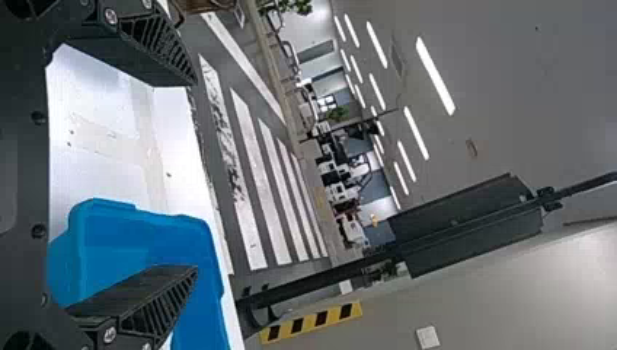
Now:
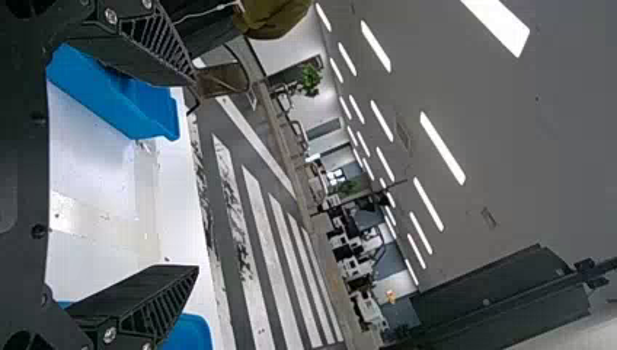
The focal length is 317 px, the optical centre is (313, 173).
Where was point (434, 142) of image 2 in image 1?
[428, 70]
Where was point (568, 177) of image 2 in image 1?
[551, 111]
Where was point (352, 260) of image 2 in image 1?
[339, 185]
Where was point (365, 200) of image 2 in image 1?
[355, 128]
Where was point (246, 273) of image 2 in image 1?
[238, 194]
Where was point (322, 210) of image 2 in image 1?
[311, 137]
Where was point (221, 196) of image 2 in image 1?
[211, 119]
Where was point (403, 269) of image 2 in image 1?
[388, 195]
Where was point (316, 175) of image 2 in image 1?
[306, 101]
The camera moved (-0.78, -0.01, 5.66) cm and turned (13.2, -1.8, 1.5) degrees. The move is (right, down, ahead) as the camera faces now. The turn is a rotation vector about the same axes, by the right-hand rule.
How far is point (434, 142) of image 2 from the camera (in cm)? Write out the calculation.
Same point in image 1: (428, 70)
Lens distortion: small
Corrected for the turn = (428, 70) rotated by (-13.2, 1.8, -1.5) degrees = (432, 143)
Parallax in x = 432 - 434 = -2 px, too small to triangulate
Depth ≈ 499.5 cm
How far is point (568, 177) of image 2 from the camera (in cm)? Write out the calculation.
Same point in image 1: (551, 111)
Lens distortion: small
Corrected for the turn = (551, 111) rotated by (-13.2, 1.8, -1.5) degrees = (561, 178)
Parallax in x = 561 - 568 = -7 px, too small to triangulate
Depth ≈ 245.3 cm
